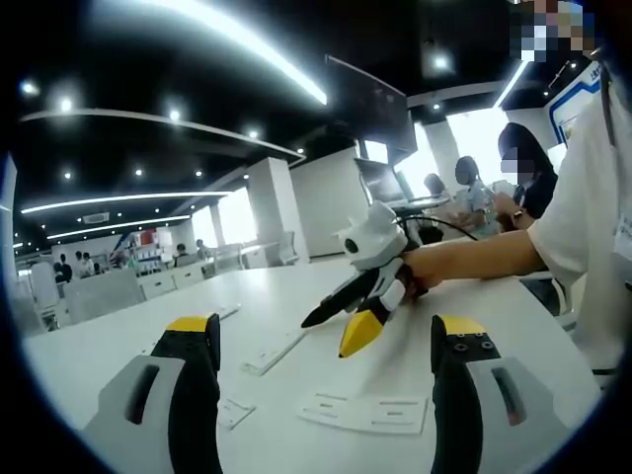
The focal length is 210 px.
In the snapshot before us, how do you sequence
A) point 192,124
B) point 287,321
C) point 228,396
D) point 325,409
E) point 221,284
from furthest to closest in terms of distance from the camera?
point 192,124
point 221,284
point 287,321
point 228,396
point 325,409

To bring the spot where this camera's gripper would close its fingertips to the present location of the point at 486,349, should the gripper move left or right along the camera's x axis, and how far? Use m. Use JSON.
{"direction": "right", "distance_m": 0.073}

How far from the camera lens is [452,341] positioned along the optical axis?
0.238ft

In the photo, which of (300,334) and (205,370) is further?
(300,334)

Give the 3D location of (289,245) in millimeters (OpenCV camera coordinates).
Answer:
(-631, 265, 3836)

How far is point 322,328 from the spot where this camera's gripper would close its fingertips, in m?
0.204

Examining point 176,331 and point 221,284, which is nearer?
point 176,331

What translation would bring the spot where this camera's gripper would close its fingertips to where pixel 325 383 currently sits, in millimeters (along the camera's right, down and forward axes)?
(4, 105, 48)

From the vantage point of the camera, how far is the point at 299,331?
0.301 meters

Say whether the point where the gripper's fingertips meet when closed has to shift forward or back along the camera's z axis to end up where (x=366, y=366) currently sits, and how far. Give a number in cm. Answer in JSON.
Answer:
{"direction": "forward", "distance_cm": 6.1}

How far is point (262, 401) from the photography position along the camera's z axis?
0.494 feet

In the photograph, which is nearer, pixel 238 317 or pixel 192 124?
pixel 238 317

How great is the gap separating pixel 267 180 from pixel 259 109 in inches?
75.31

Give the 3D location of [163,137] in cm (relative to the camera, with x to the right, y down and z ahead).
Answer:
(-270.1, -156.7, 248.9)

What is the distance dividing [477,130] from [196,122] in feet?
18.150

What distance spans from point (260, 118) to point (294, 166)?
2.402 m

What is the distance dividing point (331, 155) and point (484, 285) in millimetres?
5227

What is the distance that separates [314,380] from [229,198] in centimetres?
613.3

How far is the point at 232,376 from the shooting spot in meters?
0.195

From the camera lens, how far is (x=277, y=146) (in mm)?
4244

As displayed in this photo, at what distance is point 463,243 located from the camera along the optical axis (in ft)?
0.910

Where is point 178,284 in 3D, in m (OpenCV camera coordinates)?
(-1.771, 0.655, 2.037)

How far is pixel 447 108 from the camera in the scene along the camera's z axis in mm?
3497

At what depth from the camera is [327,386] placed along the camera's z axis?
16.6cm

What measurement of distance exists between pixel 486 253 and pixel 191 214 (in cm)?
675.9

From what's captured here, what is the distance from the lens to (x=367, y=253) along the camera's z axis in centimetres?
27.2

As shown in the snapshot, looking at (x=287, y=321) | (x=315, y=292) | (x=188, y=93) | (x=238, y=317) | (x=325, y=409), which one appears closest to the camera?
(x=325, y=409)
